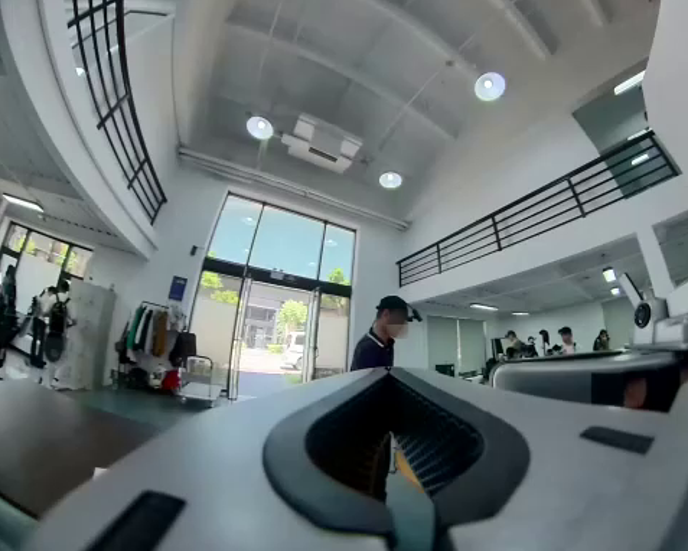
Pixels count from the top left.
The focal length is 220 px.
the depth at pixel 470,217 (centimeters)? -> 400.6
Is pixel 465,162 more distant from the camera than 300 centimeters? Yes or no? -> Yes.
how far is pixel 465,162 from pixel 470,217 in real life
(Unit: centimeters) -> 143.5
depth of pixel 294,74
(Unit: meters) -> 3.311
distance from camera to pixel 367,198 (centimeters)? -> 593.7
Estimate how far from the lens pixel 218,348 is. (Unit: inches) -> 162.7
